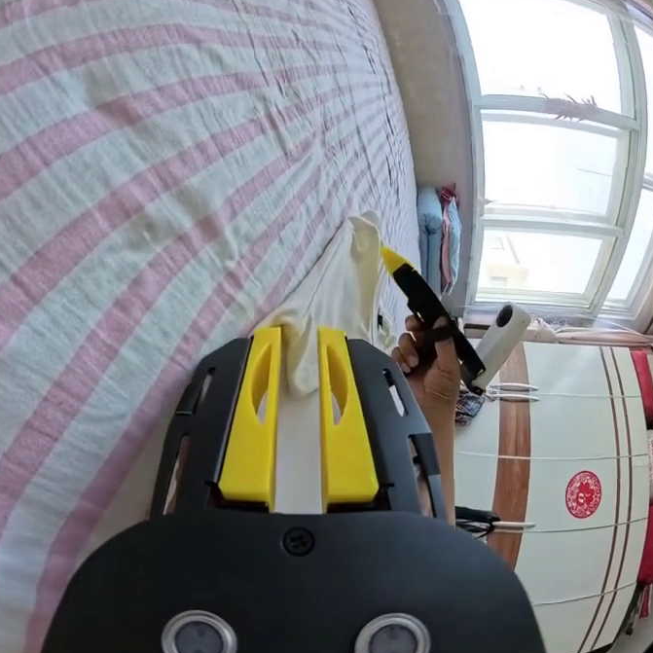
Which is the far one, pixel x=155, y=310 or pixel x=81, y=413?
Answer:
pixel x=155, y=310
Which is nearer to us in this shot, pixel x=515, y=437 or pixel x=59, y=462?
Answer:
pixel x=59, y=462
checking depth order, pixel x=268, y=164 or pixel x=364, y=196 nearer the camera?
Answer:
pixel x=268, y=164
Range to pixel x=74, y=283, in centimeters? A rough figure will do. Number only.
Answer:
9
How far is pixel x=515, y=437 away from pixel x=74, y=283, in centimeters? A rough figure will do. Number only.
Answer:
296
